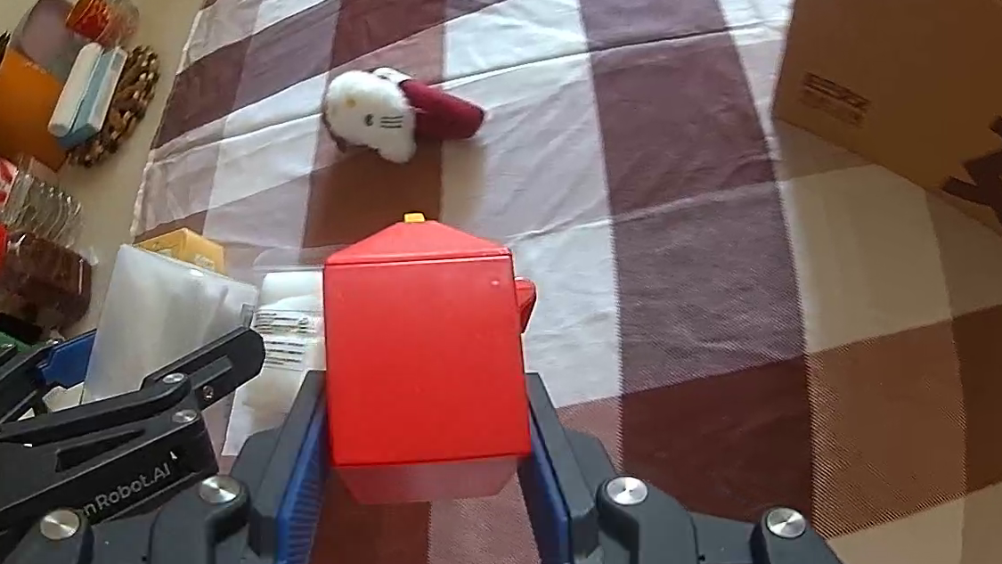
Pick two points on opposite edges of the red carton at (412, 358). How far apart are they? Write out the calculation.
True size: about 3.8 cm
Endpoints: (325, 360), (523, 356)
Apparent size = sqrt((523 - 325)^2 + (360 - 356)^2) = 198 px
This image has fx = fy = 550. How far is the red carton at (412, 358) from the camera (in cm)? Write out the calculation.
Depth = focal length * true size / apparent size = 550 * 3.8 / 198 = 10.6 cm
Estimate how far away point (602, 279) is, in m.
0.30
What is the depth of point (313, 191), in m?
0.41
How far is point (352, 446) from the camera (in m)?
0.10
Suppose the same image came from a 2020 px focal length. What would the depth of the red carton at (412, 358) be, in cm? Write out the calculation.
Depth = focal length * true size / apparent size = 2020 * 3.8 / 198 = 38.8 cm
